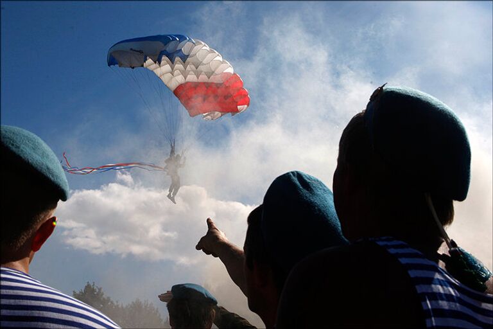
Please report the distance between the lens and the dark green beret at (420, 141). I need it in mm. Roughly is fine. Reply in plain English. Somewhere near 1074 mm.
Range to the spot at (21, 223) (mm)? Roughly is fine. Reply in plain English. Around 1169 mm.
Give me the depth of the spot at (339, 254). I need it in mm. Roughly is fine. Reply in plain English. 1032 mm, roughly.
Tell me how far into the scene the spot at (348, 158) sits, measured from the camera. I need it in mm. Roughly is fine. Reply in plain English. Maybe 1110 mm.
What distance is the spot at (406, 110) from the camera at (mm)? Roughly is fine. Reply in plain English. It's about 1084 mm away.
If you measured straight from the dark green beret at (420, 141) to the spot at (339, 254) with a ruler, what would you get (mm)? Roughly is fine. Reply in plain English. The distance is about 258 mm.
